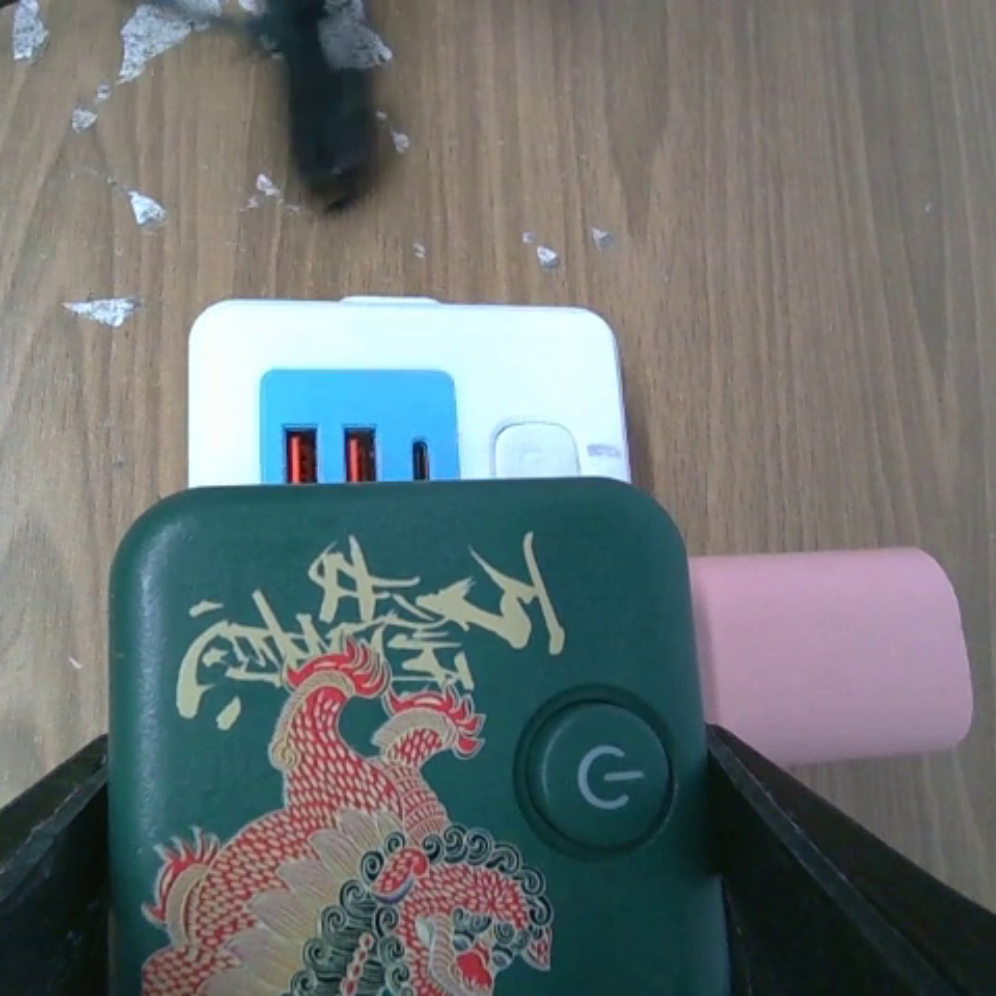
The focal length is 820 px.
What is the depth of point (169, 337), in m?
0.167
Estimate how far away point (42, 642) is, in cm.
15.1
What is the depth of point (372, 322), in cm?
14.1
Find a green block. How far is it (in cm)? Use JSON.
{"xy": [407, 714], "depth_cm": 7.4}
